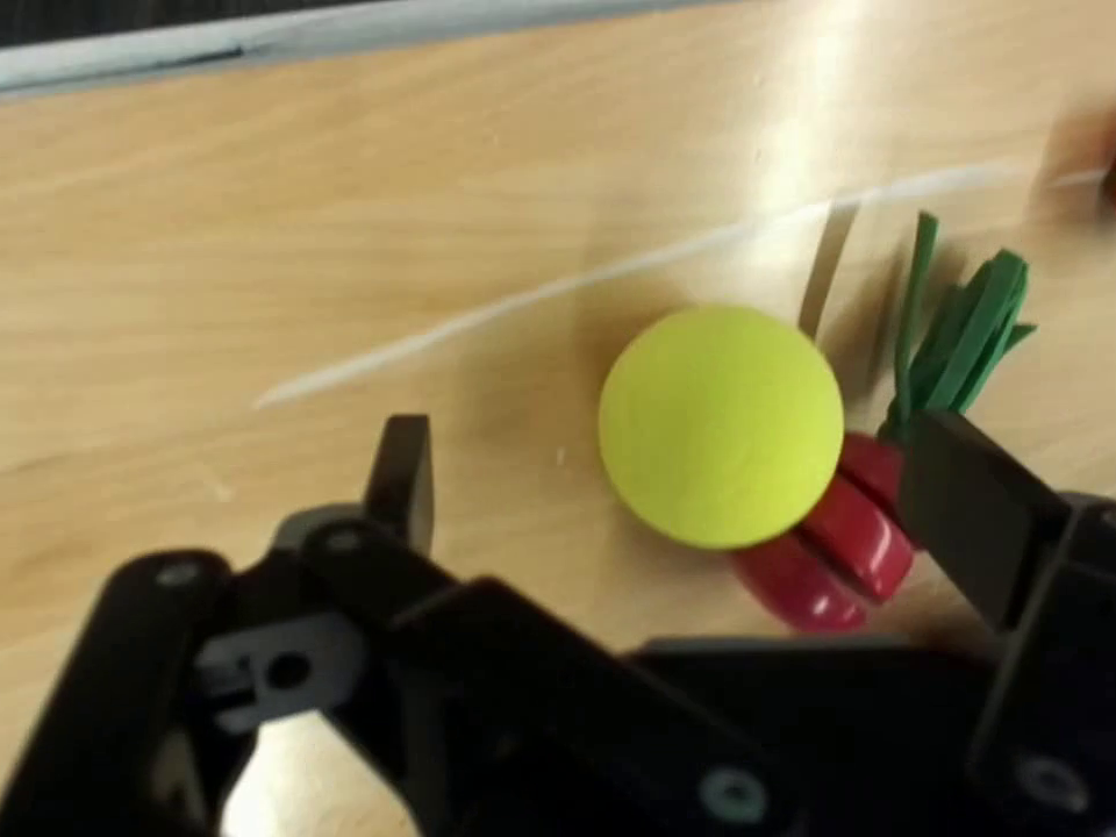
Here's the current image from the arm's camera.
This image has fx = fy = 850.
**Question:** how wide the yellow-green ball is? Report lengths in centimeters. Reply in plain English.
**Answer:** Around 5.7cm, I'd say.

